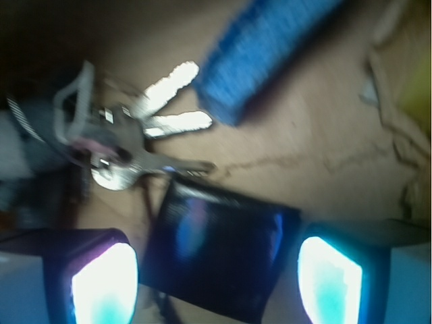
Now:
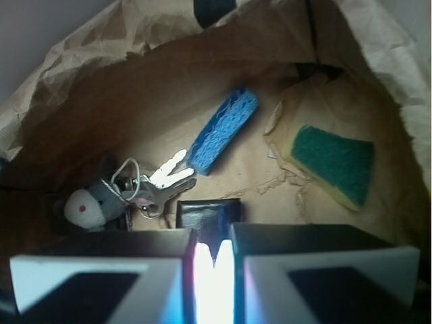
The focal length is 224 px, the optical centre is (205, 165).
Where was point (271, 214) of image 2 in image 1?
[343, 213]
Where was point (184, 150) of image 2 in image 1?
[194, 66]
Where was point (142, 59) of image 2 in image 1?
out of view
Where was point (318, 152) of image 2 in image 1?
out of view
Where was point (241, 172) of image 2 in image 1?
[300, 121]
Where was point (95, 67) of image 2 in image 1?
out of view
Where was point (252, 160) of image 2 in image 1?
[325, 101]
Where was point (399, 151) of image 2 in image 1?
out of view
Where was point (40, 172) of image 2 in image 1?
out of view
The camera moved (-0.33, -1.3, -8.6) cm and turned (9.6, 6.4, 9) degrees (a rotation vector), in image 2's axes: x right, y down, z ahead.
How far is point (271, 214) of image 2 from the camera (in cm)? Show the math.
In image 1: (343, 213)
Lens distortion: small
With the camera's turn undone = (343, 213) rotated by (-9.6, -6.4, -9) degrees = (324, 229)
Parallax in x = 324 − 271 = 53 px
Pixels from centre = 324 − 205 = 119 px
Depth = (focal length × move right − pixels from centre × move ahead) / parallax = (224 × (-0.33) − 119 × (-8.6)) / 53 = (-73.92 − (-1023.4)) / 53 = 949.48 / 53 = 17.9 cm
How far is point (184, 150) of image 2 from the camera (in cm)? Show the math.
In image 1: (194, 66)
Lens distortion: small
With the camera's turn undone = (194, 66) rotated by (-9.6, -6.4, -9) degrees = (158, 112)
Parallax in y = 112 − 150 = -38 px
Pixels from centre = 112 − 165 = -53 px
Depth = (focal length × move down − pixels from centre × move ahead) / parallax = (224 × (-1.3) − (-53) × (-8.6)) / (-38) = (-291.2 − 455.8) / (-38) = -747 / (-38) = 19.7 cm
